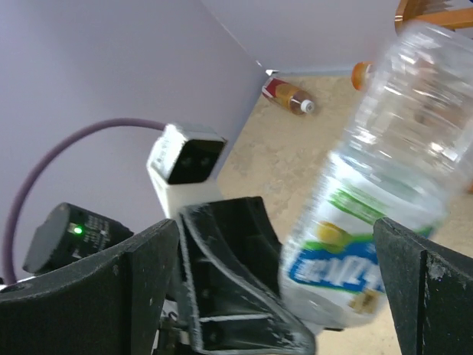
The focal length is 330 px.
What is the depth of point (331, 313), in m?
0.176
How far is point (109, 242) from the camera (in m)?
0.255
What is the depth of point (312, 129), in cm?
83.8
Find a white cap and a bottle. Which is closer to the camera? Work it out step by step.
White cap: pixel (307, 106), depth ~ 83.4 cm
Bottle: pixel (449, 93), depth ~ 13.7 cm
Compare the depths: 13.7 < 83.4
Answer: bottle
